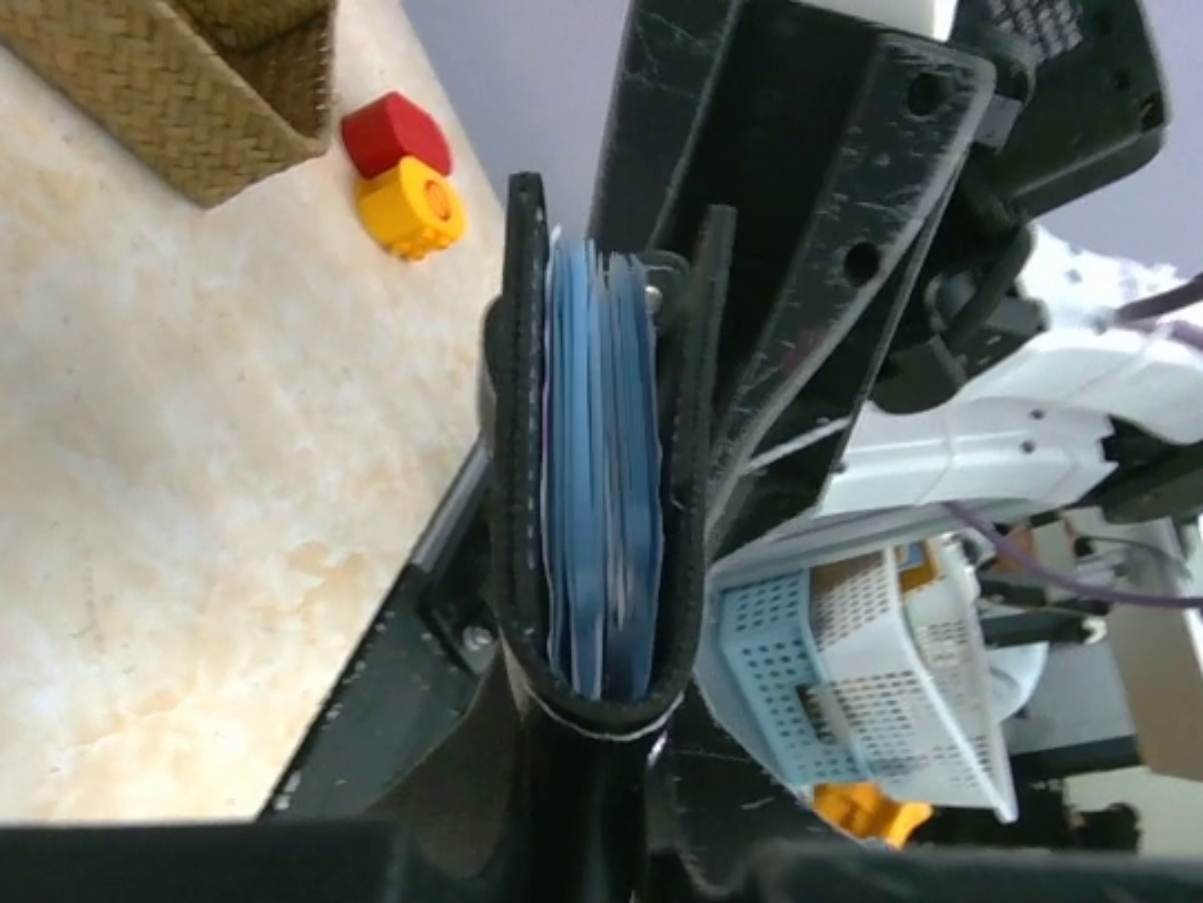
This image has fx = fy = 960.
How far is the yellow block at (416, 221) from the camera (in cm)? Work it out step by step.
Actual span ~ 4.7 cm
Opposite edges: (389, 171), (433, 251)
Span in the image = sqrt((433 - 389)**2 + (251 - 171)**2) = 91 px
Distance from the camera = focal length * actual span / span in the image = 960 * 4.7 / 91 = 49.6 cm
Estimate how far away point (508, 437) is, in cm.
9.2
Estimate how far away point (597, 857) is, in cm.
9.9
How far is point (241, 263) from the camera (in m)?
0.417
